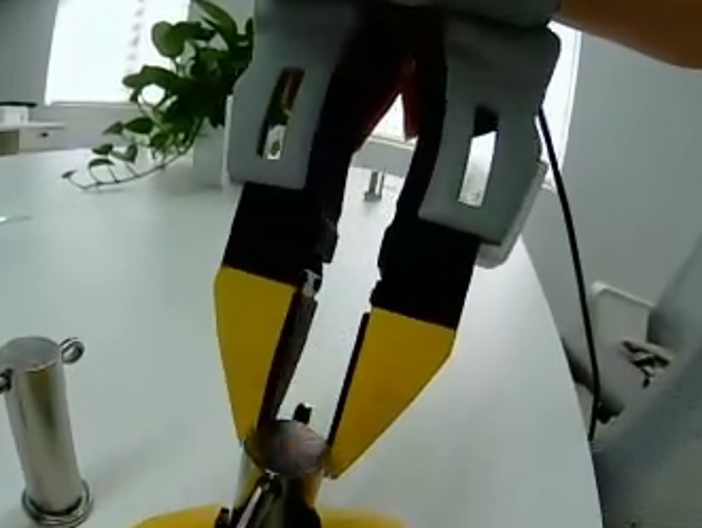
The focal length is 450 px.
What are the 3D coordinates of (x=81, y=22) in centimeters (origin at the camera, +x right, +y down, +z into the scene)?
(-220.8, -224.3, 302.5)

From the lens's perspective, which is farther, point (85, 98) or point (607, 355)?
point (85, 98)

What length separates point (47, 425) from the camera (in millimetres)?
98

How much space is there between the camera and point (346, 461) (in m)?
0.102

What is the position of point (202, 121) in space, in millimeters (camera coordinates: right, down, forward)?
(-236, -242, 693)

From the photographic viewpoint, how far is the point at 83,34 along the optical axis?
303.5cm

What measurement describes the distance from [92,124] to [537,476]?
381.8 centimetres

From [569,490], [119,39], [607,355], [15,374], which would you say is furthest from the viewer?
[119,39]

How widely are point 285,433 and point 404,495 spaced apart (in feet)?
0.335

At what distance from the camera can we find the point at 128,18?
2.854 m

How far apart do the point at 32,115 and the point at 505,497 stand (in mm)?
4580

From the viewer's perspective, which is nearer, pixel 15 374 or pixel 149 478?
pixel 15 374

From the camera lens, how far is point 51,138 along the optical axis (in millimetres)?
2645

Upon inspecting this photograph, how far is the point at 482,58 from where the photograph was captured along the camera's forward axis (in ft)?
0.336

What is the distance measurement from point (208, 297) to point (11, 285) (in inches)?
5.92

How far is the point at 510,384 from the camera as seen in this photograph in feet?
0.956

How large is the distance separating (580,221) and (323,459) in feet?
7.774

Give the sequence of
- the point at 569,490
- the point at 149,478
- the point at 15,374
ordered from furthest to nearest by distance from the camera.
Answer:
the point at 569,490 → the point at 149,478 → the point at 15,374

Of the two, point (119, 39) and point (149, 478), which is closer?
point (149, 478)

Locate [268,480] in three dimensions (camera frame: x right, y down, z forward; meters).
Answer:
(-0.016, 0.044, 0.083)

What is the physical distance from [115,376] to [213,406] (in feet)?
0.175

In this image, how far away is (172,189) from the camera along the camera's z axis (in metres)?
0.691

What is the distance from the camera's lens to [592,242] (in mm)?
2104
